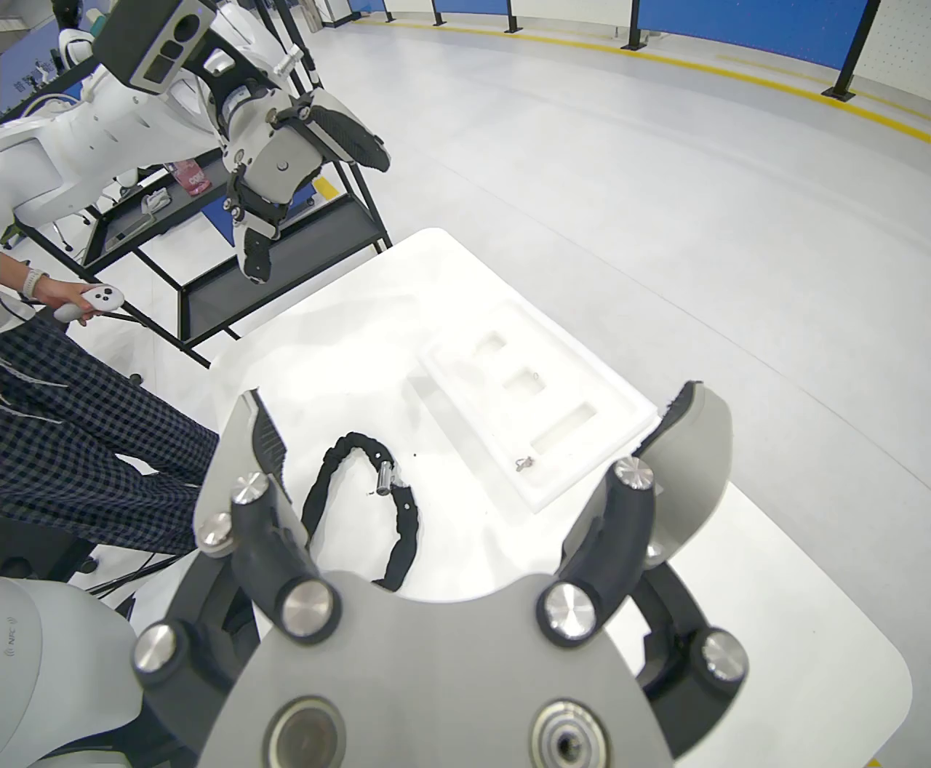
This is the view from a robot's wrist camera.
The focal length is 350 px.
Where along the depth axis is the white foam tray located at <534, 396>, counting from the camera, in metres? 0.498 metres
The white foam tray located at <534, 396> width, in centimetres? 20.5 centimetres
